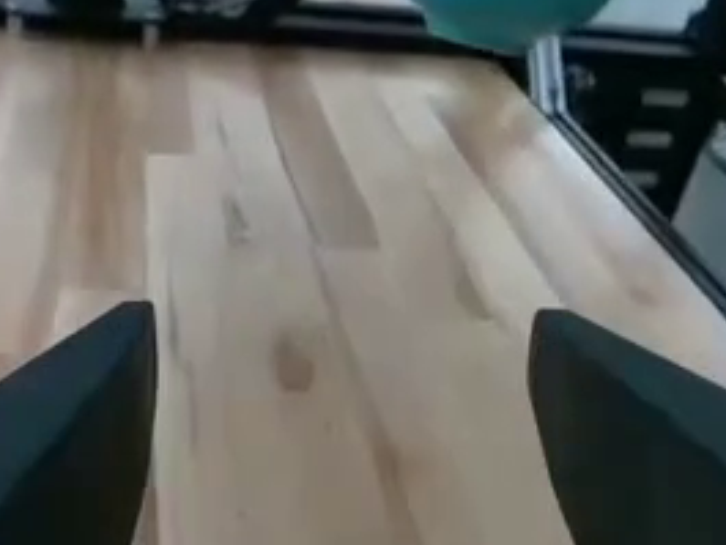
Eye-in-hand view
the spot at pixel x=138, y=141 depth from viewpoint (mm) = 567
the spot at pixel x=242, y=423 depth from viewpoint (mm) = 386
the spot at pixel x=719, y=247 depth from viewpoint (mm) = 577
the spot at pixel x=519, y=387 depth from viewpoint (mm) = 439
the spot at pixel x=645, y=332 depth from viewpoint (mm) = 495
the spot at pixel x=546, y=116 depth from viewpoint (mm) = 722
